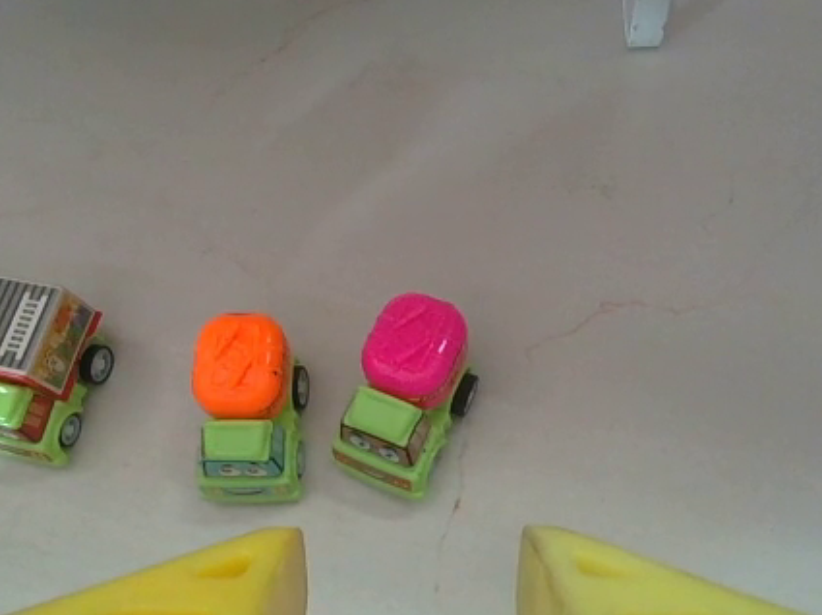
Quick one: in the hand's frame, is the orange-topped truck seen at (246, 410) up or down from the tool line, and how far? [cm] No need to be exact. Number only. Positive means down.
5
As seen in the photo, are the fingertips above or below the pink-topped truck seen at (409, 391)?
below
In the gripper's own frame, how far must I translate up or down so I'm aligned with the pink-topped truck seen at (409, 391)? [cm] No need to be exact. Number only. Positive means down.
4
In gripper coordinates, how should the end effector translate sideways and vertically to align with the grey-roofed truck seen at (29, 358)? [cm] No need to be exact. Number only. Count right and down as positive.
-11, 4
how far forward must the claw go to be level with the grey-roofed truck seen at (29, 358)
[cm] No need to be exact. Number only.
11
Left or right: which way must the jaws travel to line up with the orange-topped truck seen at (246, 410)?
left
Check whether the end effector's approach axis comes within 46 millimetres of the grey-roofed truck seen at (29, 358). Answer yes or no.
no
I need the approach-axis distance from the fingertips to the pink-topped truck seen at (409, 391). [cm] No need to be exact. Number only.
10
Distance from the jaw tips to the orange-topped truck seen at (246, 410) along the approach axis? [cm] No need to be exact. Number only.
10
